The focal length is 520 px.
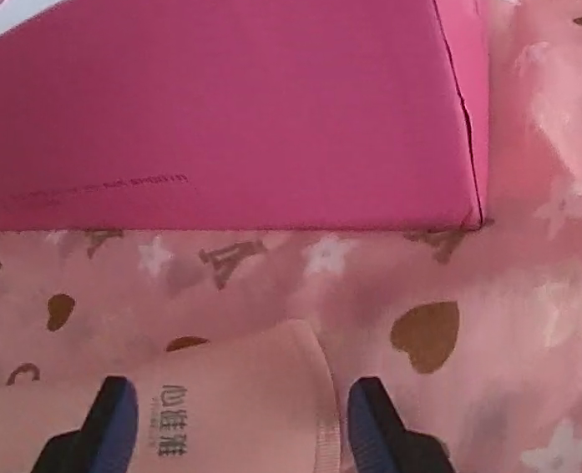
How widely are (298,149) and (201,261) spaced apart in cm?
6.6

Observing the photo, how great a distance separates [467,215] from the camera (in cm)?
14.9

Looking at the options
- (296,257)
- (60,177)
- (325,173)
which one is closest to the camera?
(325,173)

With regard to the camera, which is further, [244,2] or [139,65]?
[139,65]

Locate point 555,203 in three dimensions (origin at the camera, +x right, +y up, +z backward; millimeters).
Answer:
(79, 10, -139)

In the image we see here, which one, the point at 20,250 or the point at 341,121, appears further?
the point at 20,250

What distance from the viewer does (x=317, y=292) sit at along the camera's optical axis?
0.159 m

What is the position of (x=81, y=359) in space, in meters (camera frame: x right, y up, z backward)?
(-0.080, -0.047, -0.181)

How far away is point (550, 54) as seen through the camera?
174 millimetres

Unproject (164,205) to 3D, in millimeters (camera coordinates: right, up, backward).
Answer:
(-49, 12, -194)

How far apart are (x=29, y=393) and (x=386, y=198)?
0.130 meters

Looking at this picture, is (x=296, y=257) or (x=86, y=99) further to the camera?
(x=296, y=257)

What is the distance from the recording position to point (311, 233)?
0.583 ft

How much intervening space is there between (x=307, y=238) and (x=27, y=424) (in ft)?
0.367

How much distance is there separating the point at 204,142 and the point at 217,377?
0.232 ft

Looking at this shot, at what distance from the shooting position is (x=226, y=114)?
0.466 feet

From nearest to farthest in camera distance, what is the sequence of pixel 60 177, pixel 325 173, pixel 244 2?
pixel 244 2 → pixel 325 173 → pixel 60 177

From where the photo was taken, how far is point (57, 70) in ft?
0.467

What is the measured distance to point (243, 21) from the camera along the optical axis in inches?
4.43

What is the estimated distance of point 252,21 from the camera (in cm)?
11.2

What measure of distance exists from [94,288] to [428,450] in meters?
0.161

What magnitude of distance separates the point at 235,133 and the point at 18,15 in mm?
262

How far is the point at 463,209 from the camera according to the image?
0.483 feet
